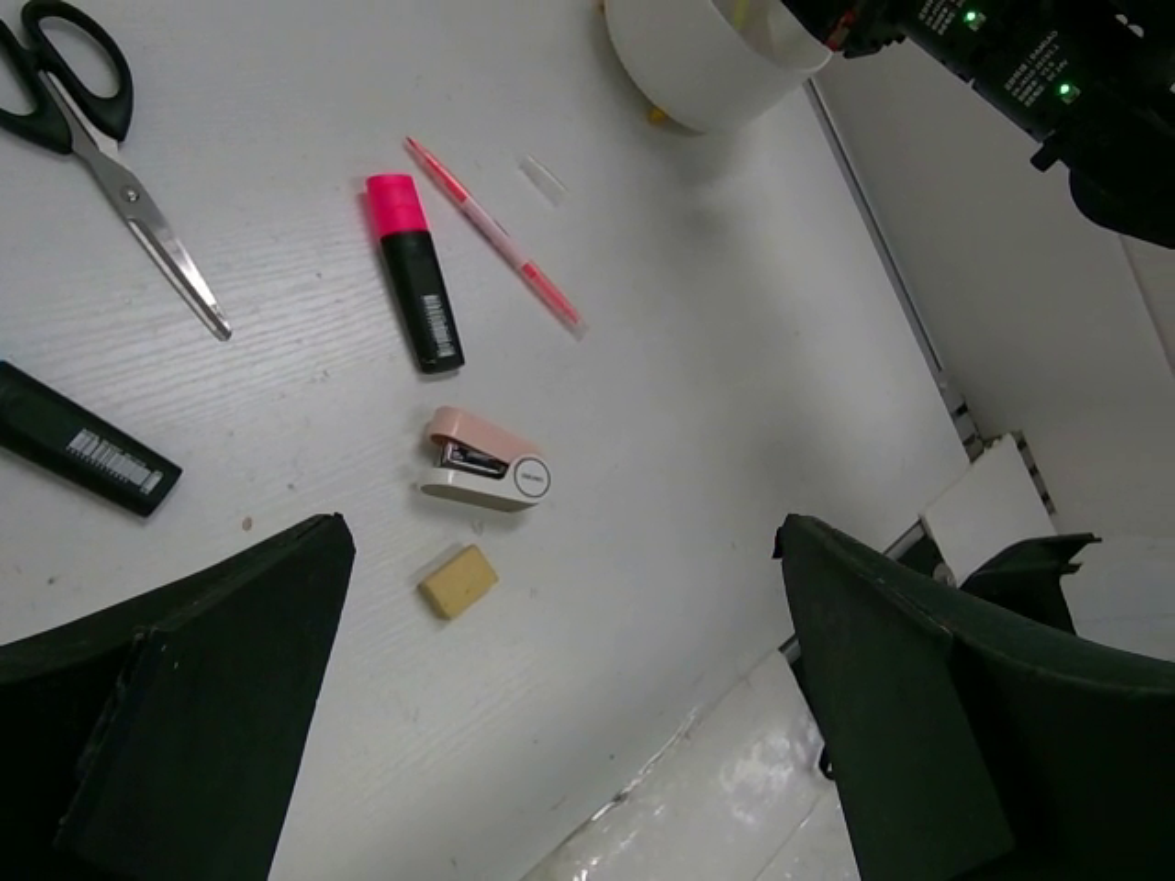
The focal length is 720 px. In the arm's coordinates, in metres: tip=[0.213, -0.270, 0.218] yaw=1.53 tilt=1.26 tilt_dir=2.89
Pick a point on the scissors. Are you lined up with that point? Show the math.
Scissors: at (83, 123)
Where the gripper would land if lowered vertically: (324, 611)
Offset right in the picture ≈ -0.124 m
Offset up in the picture ≈ 0.198 m
Picture right, in the arm's axes = (cos(yaw), sin(yaw)) = (cos(1.53), sin(1.53)) = (0.041, 0.999)
Picture up, in the arm's axes = (-sin(yaw), cos(yaw)) = (-0.999, 0.041)
Move = offset right * picture right + offset up * picture up = -0.124 * (0.041, 0.999) + 0.198 * (-0.999, 0.041) = (-0.203, -0.116) m
Target = tip + move = (0.213, -0.270) + (-0.203, -0.116) = (0.010, -0.386) m
Distance to move = sqrt((-0.203)^2 + (-0.116)^2) = 0.234 m
Lined up (within 0.02 m)? 0.234 >= 0.02, so no
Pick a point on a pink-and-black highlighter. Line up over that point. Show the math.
Pink-and-black highlighter: at (397, 211)
Where the gripper would land if lowered vertically: (324, 611)
Offset right in the picture ≈ 0.010 m
Offset up in the picture ≈ 0.199 m
Picture right, in the arm's axes = (cos(yaw), sin(yaw)) = (cos(1.53), sin(1.53)) = (0.041, 0.999)
Picture up, in the arm's axes = (-sin(yaw), cos(yaw)) = (-0.999, 0.041)
Move = offset right * picture right + offset up * picture up = 0.010 * (0.041, 0.999) + 0.199 * (-0.999, 0.041) = (-0.198, 0.018) m
Target = tip + move = (0.213, -0.270) + (-0.198, 0.018) = (0.015, -0.252) m
Distance to move = sqrt((-0.198)^2 + 0.018^2) = 0.199 m
Already lined up (within 0.02 m)? 0.199 >= 0.02, so no
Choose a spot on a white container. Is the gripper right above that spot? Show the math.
White container: at (711, 74)
Where the gripper would land if lowered vertically: (324, 611)
Offset right in the picture ≈ 0.187 m
Offset up in the picture ≈ 0.341 m
Picture right, in the arm's axes = (cos(yaw), sin(yaw)) = (cos(1.53), sin(1.53)) = (0.041, 0.999)
Picture up, in the arm's axes = (-sin(yaw), cos(yaw)) = (-0.999, 0.041)
Move = offset right * picture right + offset up * picture up = 0.187 * (0.041, 0.999) + 0.341 * (-0.999, 0.041) = (-0.333, 0.201) m
Target = tip + move = (0.213, -0.270) + (-0.333, 0.201) = (-0.120, -0.069) m
Distance to move = sqrt((-0.333)^2 + 0.201^2) = 0.389 m
Lined up (within 0.02 m)? 0.389 >= 0.02, so no
